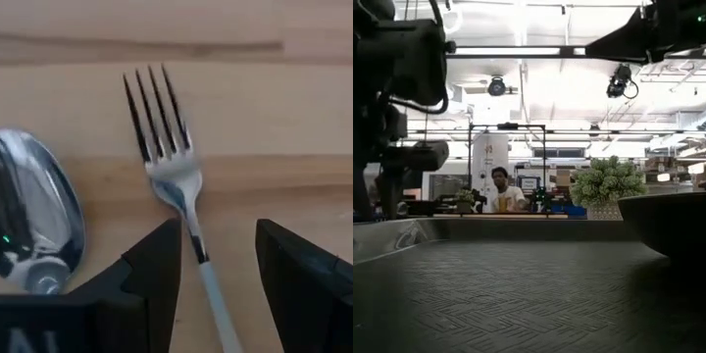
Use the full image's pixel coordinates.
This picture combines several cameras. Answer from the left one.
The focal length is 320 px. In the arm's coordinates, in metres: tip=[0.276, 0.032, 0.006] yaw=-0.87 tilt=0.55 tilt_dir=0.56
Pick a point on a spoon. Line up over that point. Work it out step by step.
Spoon: pixel (26, 210)
Where the gripper would land: (217, 235)
Error right in the picture ~ -0.067 m
Error up in the picture ~ 0.008 m
Picture right, in the arm's axes = (cos(yaw), sin(yaw)) = (cos(-0.87), sin(-0.87)) = (0.645, -0.764)
Picture up, in the arm's axes = (-sin(yaw), cos(yaw)) = (0.764, 0.645)
Move = error right * picture right + error up * picture up = -0.067 * (0.645, -0.764) + 0.008 * (0.764, 0.645) = (-0.037, 0.056) m
Target = tip + move = (0.276, 0.032) + (-0.037, 0.056) = (0.239, 0.088) m
Length of the move = sqrt((-0.037)**2 + 0.056**2) = 0.067 m
Lined up before moving (within 0.02 m)? 0.067 >= 0.02, so no
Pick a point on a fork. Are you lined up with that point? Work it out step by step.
Fork: pixel (174, 174)
Where the gripper would land: (217, 235)
Error right in the picture ~ -0.017 m
Error up in the picture ~ 0.023 m
Picture right, in the arm's axes = (cos(yaw), sin(yaw)) = (cos(-0.87), sin(-0.87)) = (0.645, -0.764)
Picture up, in the arm's axes = (-sin(yaw), cos(yaw)) = (0.764, 0.645)
Move = error right * picture right + error up * picture up = -0.017 * (0.645, -0.764) + 0.023 * (0.764, 0.645) = (0.007, 0.028) m
Target = tip + move = (0.276, 0.032) + (0.007, 0.028) = (0.283, 0.060) m
Length of the move = sqrt(0.007**2 + 0.028**2) = 0.029 m
Lined up (within 0.02 m)? 0.029 >= 0.02, so no
